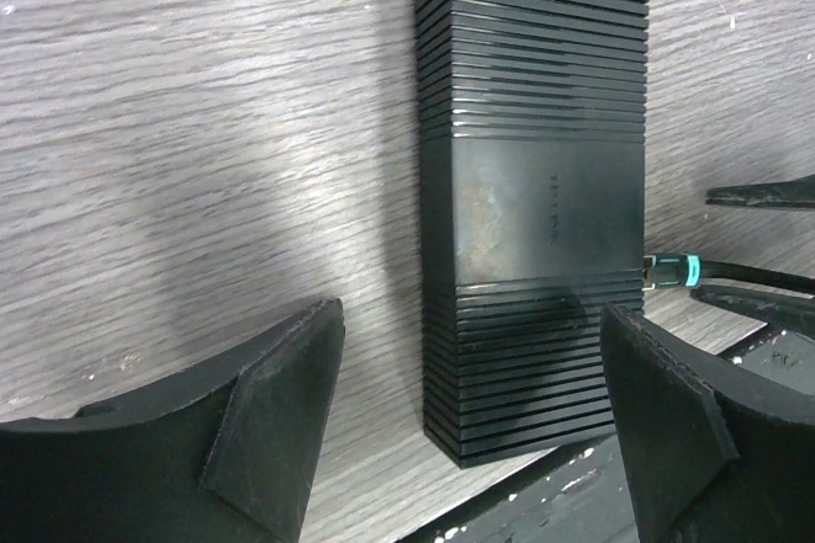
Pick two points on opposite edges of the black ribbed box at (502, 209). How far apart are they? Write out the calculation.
Real size ≈ 6.9 cm
Edges: (419, 209), (644, 209)
Apparent size = 644 - 419 = 225 px
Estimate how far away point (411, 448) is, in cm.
16.5
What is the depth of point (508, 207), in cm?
14.5
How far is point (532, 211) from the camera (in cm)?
14.8
